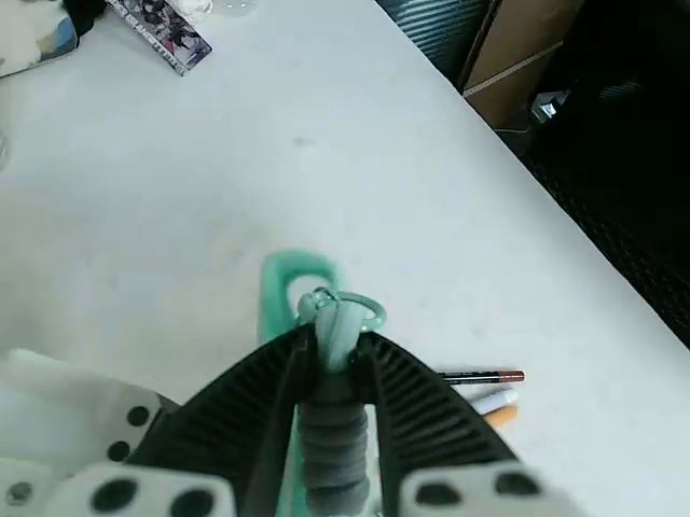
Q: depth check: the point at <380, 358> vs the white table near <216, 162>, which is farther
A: the white table near <216, 162>
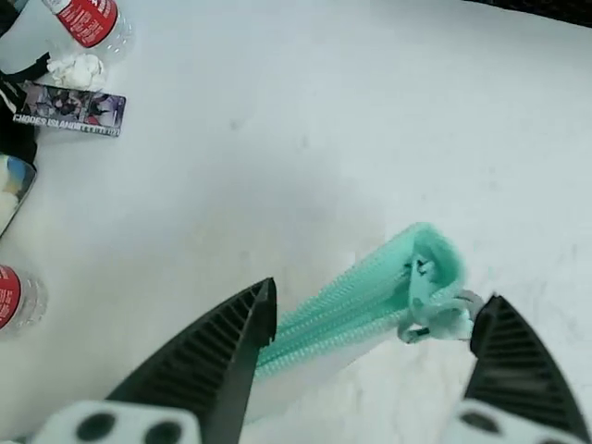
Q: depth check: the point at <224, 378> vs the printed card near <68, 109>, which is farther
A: the printed card near <68, 109>
